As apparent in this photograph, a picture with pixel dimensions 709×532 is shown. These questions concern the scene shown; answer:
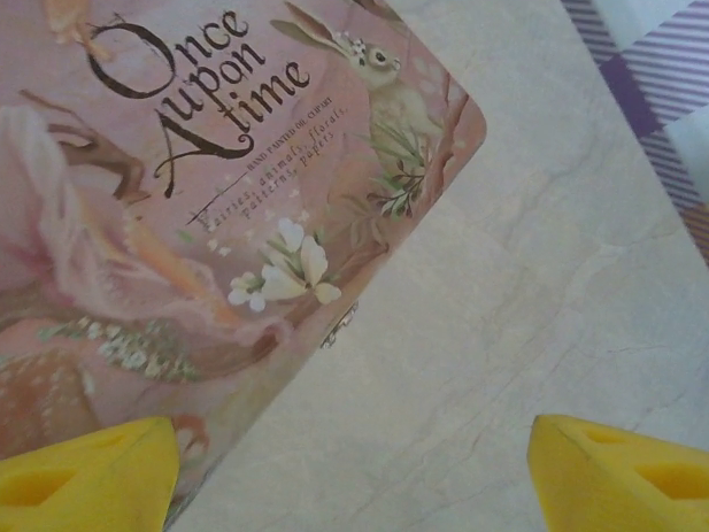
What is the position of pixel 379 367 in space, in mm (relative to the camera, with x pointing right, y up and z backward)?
(14, -56, -251)

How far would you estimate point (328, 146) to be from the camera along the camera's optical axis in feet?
0.555

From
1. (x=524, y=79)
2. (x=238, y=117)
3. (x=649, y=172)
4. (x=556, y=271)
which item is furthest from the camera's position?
(x=649, y=172)

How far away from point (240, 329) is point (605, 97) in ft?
1.350

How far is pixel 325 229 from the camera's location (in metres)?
0.161

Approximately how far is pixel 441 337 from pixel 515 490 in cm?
10.2

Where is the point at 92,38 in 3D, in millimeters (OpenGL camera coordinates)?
(-84, 73, -142)

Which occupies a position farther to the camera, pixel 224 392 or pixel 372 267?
pixel 372 267

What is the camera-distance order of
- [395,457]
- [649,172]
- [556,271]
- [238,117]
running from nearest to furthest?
[238,117] → [395,457] → [556,271] → [649,172]

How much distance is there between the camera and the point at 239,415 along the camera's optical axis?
13.3 cm

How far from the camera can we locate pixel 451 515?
0.813 ft

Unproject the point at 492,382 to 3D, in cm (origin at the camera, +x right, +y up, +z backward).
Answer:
(8.6, -7.2, -28.0)

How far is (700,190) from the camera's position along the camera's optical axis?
46.0cm

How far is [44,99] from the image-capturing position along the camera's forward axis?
0.132 meters

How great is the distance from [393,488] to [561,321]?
0.552 ft

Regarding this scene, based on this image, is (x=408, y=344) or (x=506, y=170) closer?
(x=408, y=344)

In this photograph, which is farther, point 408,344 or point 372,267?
point 408,344

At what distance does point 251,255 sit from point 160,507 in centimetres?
8.0

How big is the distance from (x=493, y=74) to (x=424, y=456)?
11.13 inches

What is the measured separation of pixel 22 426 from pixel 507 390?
9.94 inches

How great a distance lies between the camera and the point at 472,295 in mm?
290

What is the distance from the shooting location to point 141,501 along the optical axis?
78mm

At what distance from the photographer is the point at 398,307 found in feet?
0.868
